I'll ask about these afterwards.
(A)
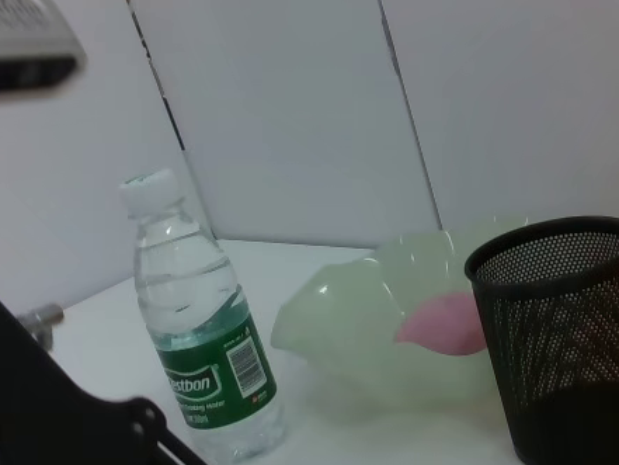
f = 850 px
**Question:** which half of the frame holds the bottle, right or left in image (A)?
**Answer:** Left.

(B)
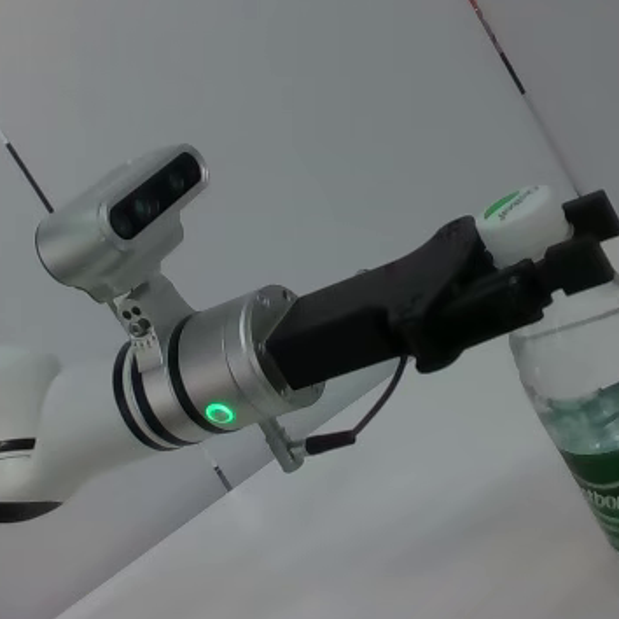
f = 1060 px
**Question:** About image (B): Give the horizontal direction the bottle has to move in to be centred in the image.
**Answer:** Left.

